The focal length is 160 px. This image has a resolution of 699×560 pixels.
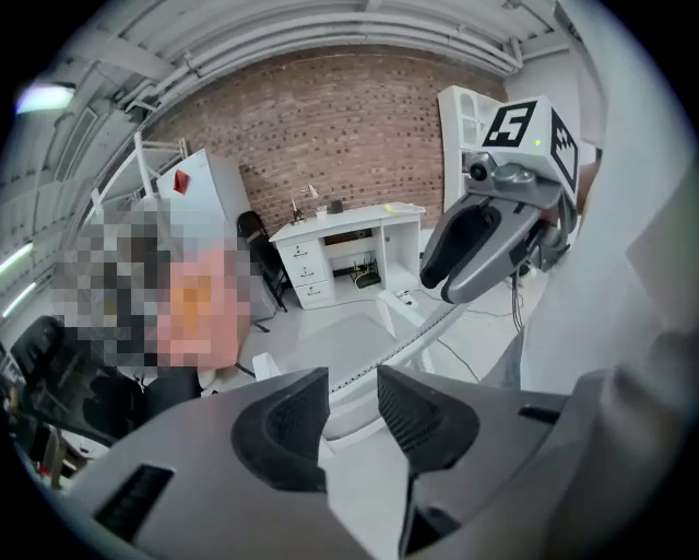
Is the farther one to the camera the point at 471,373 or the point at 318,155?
the point at 318,155

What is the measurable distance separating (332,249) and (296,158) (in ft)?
3.220

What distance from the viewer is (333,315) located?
1.437 m

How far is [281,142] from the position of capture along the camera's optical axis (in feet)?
3.943

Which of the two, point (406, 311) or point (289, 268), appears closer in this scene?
point (406, 311)

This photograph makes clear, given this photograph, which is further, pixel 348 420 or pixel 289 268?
pixel 289 268

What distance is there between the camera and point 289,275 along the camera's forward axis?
4.398 ft

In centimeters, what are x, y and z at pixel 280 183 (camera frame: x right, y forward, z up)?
(-70.3, 140.1, 96.3)

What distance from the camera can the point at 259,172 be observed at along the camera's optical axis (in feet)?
4.297

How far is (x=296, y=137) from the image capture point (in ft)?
3.932

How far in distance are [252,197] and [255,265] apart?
2.448ft

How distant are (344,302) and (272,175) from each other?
4.684 feet

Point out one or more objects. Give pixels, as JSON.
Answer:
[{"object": "white desk", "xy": [350, 231]}]

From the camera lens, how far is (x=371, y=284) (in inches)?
66.51

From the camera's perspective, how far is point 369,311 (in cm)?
140.8

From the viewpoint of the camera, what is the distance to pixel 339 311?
1.474m

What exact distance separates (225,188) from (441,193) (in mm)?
2124

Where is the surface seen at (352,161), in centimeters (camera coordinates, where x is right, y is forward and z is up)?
(0.2, 138.5, 115.9)
